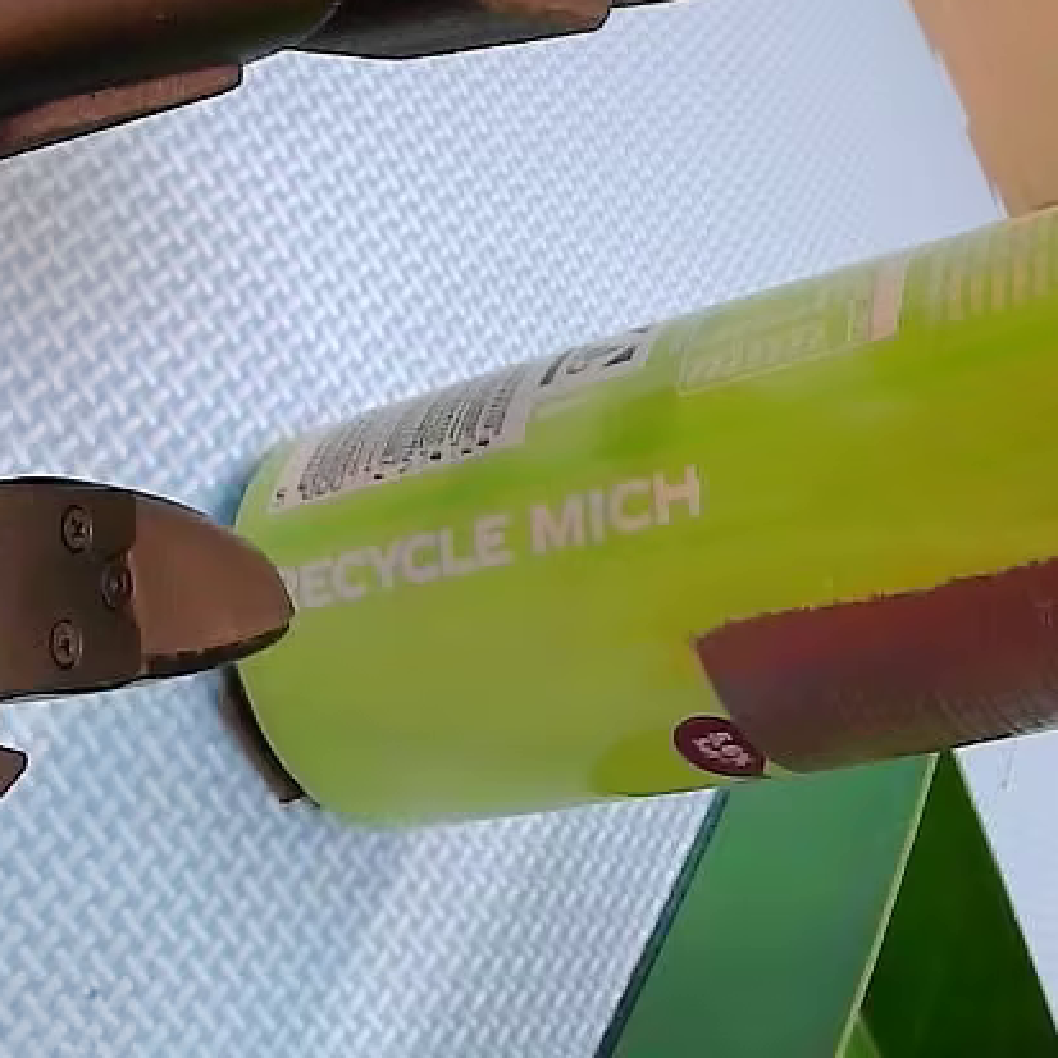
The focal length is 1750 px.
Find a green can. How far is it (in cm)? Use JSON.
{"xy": [1041, 470], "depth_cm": 16.0}
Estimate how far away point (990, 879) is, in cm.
32.6
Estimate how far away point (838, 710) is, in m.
0.181
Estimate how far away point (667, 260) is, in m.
0.361
